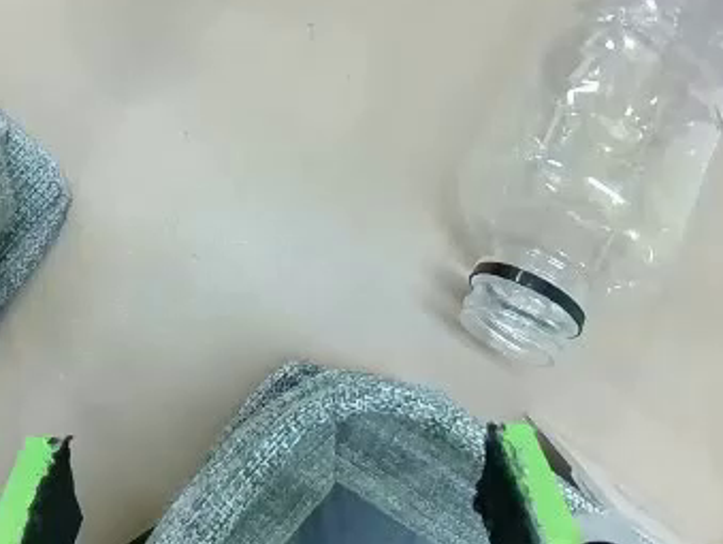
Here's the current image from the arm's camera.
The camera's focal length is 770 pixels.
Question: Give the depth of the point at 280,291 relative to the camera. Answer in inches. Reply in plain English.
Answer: The camera sees the point at 280,291 at a depth of 10.5 inches.

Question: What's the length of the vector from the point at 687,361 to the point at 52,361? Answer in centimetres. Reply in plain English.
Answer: The real-world distance between the point at 687,361 and the point at 52,361 is approximately 25.6 centimetres.

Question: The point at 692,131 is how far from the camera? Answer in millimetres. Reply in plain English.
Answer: The distance between the lens and the point at 692,131 is 253 millimetres.

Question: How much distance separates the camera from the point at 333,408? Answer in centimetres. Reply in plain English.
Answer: The point at 333,408 appears at a camera distance of 18.1 centimetres.

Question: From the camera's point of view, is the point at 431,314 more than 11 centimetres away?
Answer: yes

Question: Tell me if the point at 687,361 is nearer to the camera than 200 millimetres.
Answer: no

